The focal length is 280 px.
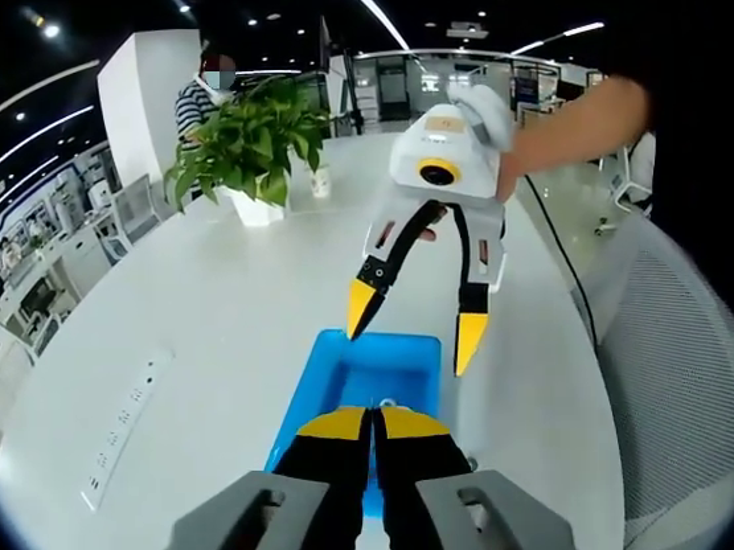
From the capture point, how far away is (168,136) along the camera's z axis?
85.30 inches

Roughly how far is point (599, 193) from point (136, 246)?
421.3 centimetres

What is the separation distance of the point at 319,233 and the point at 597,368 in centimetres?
53.7

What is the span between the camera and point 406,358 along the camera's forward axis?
10.74 inches

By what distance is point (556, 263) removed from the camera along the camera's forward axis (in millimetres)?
395

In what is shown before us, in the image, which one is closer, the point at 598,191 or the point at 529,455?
the point at 529,455

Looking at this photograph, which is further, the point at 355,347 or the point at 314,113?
the point at 314,113

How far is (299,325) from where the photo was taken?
0.36m

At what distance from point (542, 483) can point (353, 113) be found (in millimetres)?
2048

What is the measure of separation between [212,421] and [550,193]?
3.30m

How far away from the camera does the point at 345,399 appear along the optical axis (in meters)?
0.27

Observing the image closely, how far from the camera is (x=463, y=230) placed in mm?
205

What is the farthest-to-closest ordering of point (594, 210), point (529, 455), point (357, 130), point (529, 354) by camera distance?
point (594, 210)
point (357, 130)
point (529, 354)
point (529, 455)

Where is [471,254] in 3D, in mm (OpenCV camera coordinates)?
(77, -15, 196)

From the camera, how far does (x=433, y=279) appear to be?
0.41 metres

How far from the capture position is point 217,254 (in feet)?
1.85

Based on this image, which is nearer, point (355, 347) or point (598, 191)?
point (355, 347)

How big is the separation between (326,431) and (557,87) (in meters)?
5.62

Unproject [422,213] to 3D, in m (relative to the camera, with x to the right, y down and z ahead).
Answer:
(0.044, -0.049, 0.216)

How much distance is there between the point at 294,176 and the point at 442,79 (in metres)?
5.50

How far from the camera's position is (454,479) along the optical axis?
53 millimetres

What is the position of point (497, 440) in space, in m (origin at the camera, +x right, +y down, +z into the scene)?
(0.122, 0.154, 0.206)

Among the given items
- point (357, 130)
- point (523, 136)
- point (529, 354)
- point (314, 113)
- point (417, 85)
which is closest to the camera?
point (523, 136)
